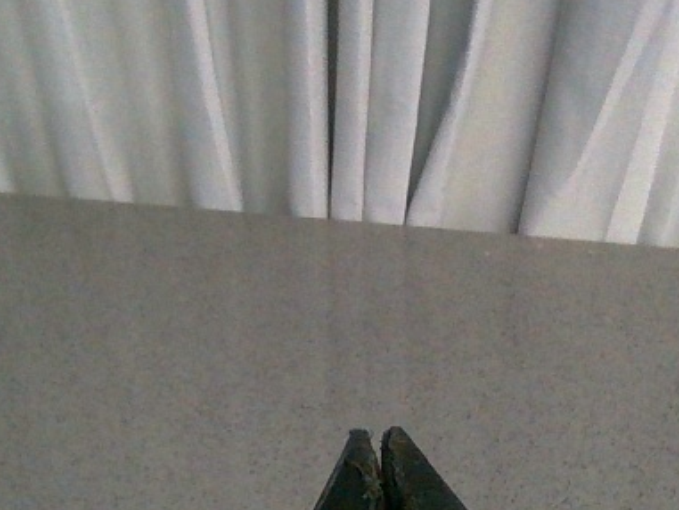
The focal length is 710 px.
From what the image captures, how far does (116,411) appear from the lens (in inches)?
17.81

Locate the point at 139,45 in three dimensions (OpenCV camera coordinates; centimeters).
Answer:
(-18.5, -19.3, 65.9)

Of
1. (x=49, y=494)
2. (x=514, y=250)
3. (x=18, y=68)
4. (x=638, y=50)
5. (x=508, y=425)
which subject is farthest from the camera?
(x=18, y=68)

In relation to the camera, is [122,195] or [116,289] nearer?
[116,289]

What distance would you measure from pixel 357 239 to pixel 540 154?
0.581 feet

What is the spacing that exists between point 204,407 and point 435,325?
0.18 metres

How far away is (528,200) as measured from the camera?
0.64 metres

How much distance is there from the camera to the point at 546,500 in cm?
38.7

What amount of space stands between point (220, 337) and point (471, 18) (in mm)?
307

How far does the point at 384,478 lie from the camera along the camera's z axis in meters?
0.09

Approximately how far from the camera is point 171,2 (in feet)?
2.00

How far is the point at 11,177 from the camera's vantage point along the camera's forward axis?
76.9 centimetres

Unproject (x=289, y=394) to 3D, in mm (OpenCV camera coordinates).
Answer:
(-33, 93, 467)

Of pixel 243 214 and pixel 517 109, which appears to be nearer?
pixel 517 109

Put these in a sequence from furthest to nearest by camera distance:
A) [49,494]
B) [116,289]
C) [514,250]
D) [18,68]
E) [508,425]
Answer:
1. [18,68]
2. [514,250]
3. [116,289]
4. [508,425]
5. [49,494]

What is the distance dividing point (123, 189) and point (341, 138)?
9.97 inches

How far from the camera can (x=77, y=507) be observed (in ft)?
1.25

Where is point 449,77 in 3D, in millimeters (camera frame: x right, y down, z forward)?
(90, -144, 589)

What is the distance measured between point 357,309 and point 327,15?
241mm

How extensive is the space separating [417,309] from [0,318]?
32.7 centimetres

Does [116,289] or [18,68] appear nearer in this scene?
[116,289]

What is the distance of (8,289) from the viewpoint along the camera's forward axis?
1.916ft

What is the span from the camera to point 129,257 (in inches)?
24.88
